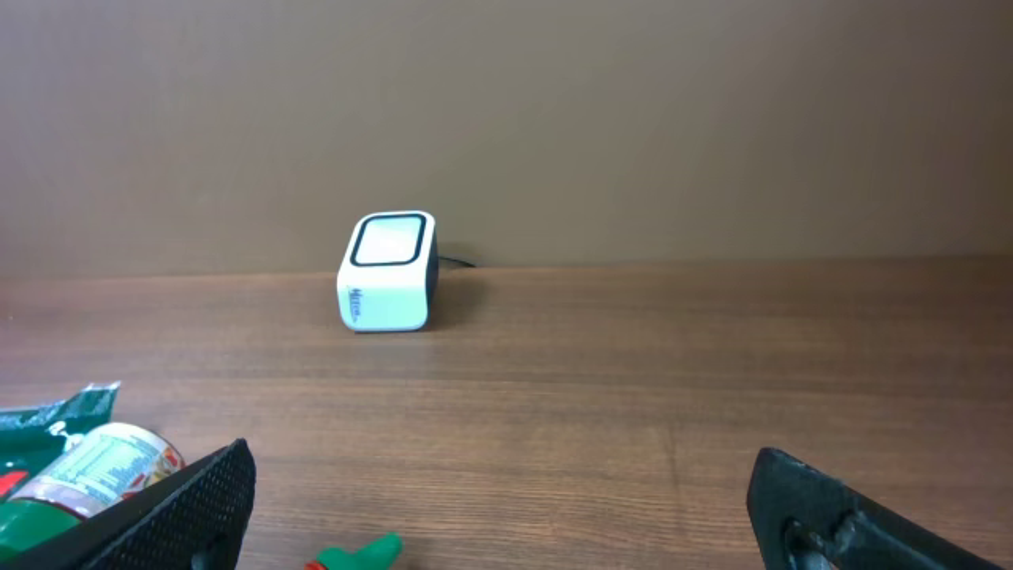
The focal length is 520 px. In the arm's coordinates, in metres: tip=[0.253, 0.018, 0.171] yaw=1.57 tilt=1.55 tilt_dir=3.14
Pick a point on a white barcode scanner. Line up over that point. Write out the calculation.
White barcode scanner: pixel (388, 271)
Where the gripper would land: below the picture
Offset right in the picture: about -0.119 m
Offset up in the picture: about 0.383 m
Picture right, in the arm's axes = (cos(yaw), sin(yaw)) = (cos(1.57), sin(1.57)) = (0.001, 1.000)
Picture up, in the arm's axes = (-sin(yaw), cos(yaw)) = (-1.000, 0.001)
Move = offset right * picture right + offset up * picture up = -0.119 * (0.001, 1.000) + 0.383 * (-1.000, 0.001) = (-0.383, -0.119) m
New position = tip + move = (0.253, 0.018) + (-0.383, -0.119) = (-0.130, -0.101) m
Length of the move = sqrt((-0.383)^2 + (-0.119)^2) = 0.401 m
Lined up before the move (within 0.02 m)? 0.401 >= 0.02, so no
